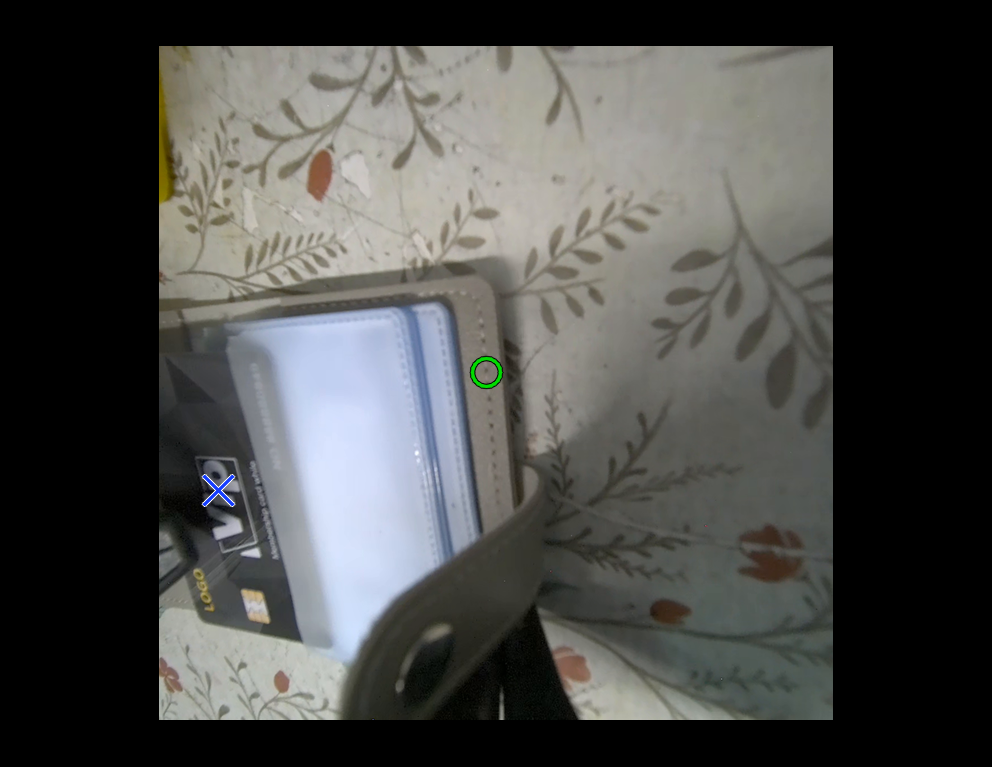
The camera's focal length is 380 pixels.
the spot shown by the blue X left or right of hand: left
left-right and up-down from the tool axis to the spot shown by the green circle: left by 0.3 cm, up by 5.1 cm
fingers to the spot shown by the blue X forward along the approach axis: 2.2 cm
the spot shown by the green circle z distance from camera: 8.3 cm
